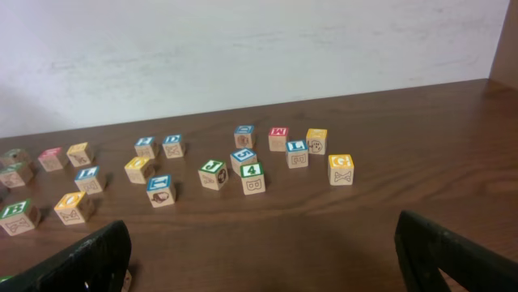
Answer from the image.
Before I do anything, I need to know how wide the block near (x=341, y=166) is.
3.2 cm
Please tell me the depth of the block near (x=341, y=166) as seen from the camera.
34.4 cm
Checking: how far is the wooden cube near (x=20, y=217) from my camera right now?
33.9 cm
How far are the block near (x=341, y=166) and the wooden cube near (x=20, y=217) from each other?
42.4 cm
